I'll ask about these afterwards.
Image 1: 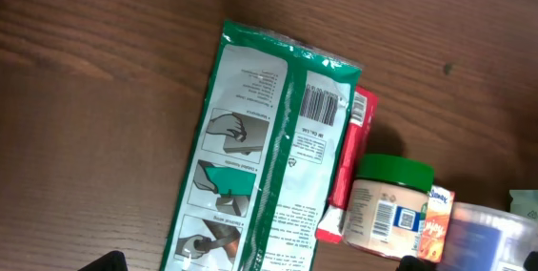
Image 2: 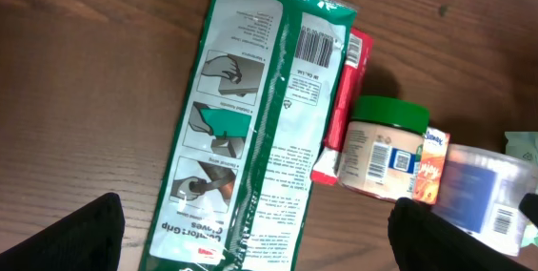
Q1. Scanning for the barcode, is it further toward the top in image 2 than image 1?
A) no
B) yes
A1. B) yes

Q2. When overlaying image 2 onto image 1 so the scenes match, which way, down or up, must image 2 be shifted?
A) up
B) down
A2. B) down

